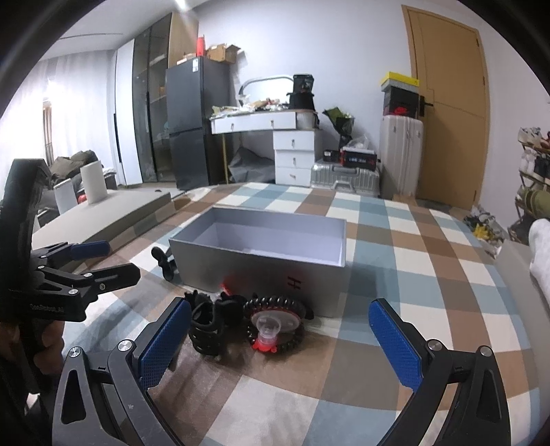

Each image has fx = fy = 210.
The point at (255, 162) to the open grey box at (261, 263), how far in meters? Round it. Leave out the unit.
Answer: 2.0
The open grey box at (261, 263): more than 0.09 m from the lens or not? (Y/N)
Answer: Y
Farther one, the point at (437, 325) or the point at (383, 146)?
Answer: point at (383, 146)
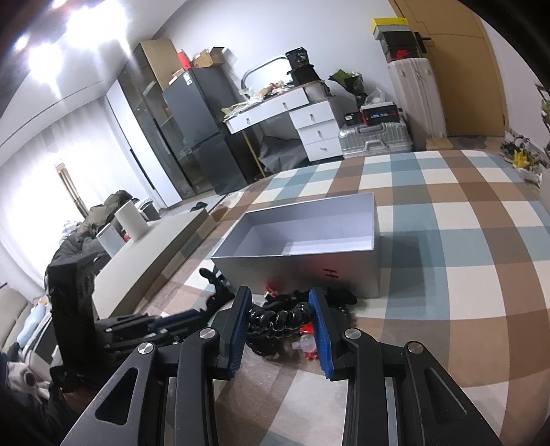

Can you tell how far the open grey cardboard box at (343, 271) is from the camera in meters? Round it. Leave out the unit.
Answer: 0.2
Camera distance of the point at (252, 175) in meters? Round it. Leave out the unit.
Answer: 2.1
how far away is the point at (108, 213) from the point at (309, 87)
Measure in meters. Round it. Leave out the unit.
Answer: 2.0
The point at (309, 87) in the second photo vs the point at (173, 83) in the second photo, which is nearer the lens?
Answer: point at (309, 87) in the second photo
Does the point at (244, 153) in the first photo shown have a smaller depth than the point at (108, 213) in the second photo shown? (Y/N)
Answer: N
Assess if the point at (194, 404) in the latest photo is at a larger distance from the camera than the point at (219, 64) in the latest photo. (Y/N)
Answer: N
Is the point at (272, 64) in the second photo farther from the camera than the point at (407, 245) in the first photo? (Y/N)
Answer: Y
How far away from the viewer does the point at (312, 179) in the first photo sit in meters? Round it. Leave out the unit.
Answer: 1.4
